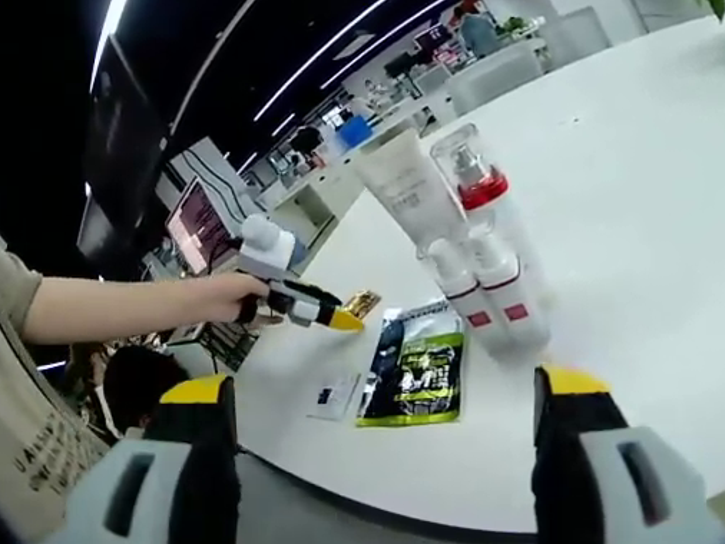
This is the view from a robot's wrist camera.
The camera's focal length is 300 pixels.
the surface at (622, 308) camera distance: 0.167 m
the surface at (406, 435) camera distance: 0.234 m
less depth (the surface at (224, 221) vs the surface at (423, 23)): the surface at (224, 221)
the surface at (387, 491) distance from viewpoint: 0.198 m
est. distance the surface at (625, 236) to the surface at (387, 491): 0.309 m
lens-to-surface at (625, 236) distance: 0.202 m
